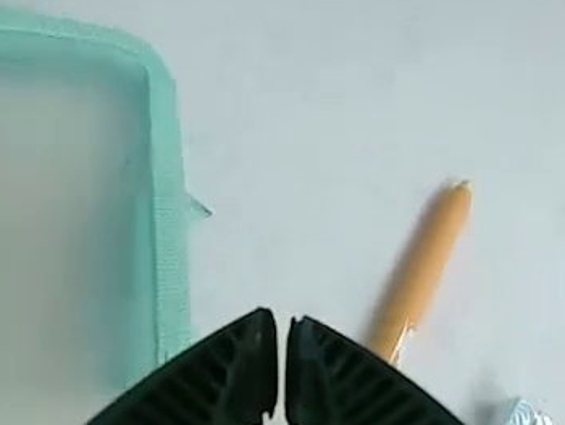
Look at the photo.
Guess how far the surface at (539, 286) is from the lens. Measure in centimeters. 34.0 centimeters
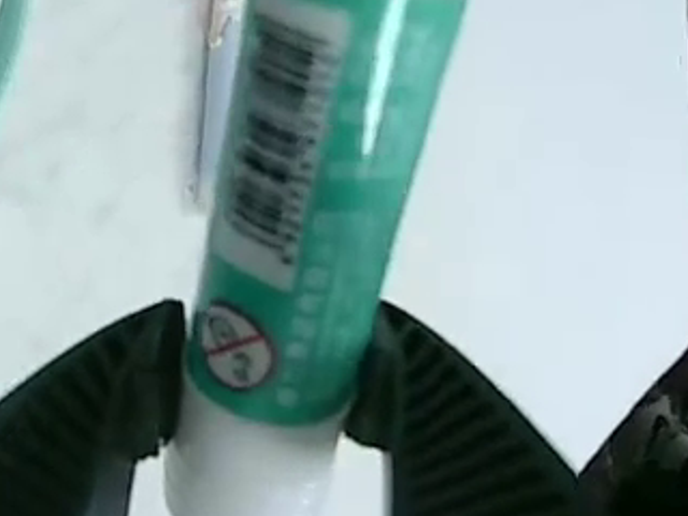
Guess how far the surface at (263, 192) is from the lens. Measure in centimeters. 11.0 centimeters
